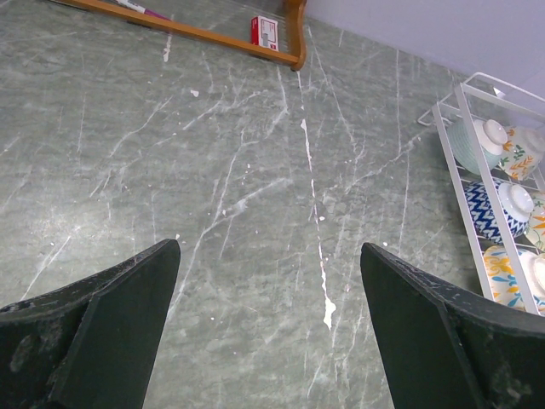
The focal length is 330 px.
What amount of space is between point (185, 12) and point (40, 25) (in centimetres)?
21.1

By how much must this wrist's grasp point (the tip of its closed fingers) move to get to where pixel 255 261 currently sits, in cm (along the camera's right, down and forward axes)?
(-2.2, 4.9, 26.8)

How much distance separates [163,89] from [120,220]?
0.667 feet

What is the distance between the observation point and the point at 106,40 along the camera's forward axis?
463 millimetres

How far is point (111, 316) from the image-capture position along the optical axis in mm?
93

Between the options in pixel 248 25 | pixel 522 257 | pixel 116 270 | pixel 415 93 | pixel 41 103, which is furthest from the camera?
pixel 415 93

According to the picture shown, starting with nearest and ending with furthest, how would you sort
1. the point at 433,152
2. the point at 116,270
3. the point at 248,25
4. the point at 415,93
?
1. the point at 116,270
2. the point at 248,25
3. the point at 433,152
4. the point at 415,93

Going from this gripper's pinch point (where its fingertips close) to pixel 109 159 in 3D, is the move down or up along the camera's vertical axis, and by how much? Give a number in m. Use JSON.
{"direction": "up", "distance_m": 0.075}

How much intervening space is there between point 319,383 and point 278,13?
2.078 ft

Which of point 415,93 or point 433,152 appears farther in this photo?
point 415,93

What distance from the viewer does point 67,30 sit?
0.445 metres

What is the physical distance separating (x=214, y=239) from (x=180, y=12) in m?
0.386

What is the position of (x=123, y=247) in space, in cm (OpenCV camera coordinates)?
(-16.2, 4.5, 36.3)

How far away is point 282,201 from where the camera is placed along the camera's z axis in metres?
0.468

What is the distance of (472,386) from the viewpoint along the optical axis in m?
0.065

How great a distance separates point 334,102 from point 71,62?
1.341 feet

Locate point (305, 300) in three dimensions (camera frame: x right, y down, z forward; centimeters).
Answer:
(4.3, 11.8, 42.2)

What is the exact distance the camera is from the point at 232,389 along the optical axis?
13.70 inches

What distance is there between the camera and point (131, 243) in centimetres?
36.8

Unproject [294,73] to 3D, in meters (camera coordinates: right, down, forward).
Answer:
(0.040, -0.235, 0.588)

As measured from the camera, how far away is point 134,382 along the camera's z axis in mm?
107

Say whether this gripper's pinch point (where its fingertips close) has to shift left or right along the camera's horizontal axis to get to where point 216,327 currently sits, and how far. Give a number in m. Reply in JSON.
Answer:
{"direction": "left", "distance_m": 0.062}

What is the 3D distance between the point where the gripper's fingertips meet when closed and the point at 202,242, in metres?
0.266

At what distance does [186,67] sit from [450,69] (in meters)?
0.677

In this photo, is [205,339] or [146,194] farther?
[146,194]

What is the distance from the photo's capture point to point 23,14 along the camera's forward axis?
42.9 cm
